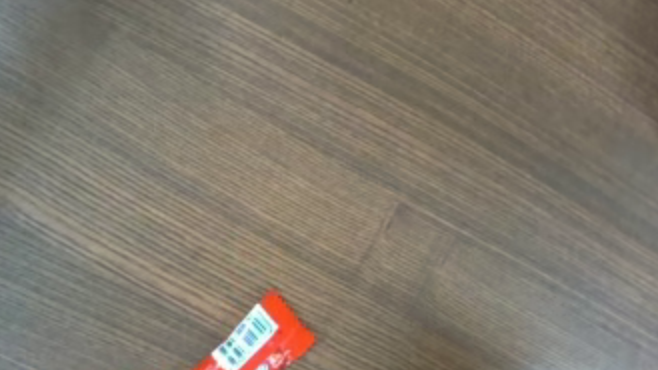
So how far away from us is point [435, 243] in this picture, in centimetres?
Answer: 34.4 centimetres
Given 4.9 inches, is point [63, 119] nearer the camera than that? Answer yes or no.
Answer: no
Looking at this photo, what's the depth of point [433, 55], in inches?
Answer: 13.7 inches
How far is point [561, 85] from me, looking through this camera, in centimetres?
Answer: 36.9 centimetres
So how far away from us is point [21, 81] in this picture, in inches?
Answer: 11.4 inches
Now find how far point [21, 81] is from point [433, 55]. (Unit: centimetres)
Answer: 20.4 centimetres
